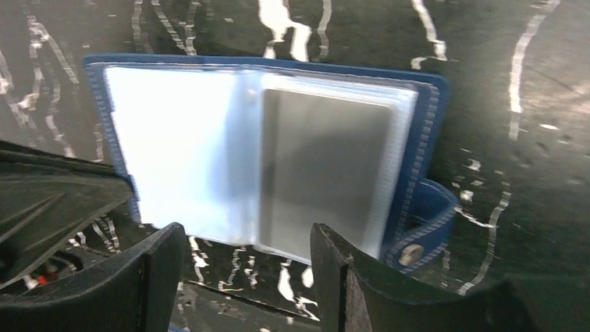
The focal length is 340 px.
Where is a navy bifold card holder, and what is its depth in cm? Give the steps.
Position in the image: (265, 146)
Endpoints: (108, 144), (426, 173)
Apparent span = √((426 − 108)² + (173 − 144)²) = 319 px
Physical span ≈ 15.6 cm
Depth = focal length × physical span ÷ apparent span = 340 × 15.6 ÷ 319 = 16.6 cm
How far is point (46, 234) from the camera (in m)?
0.180
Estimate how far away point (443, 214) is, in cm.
13.0
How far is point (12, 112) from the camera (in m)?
0.243
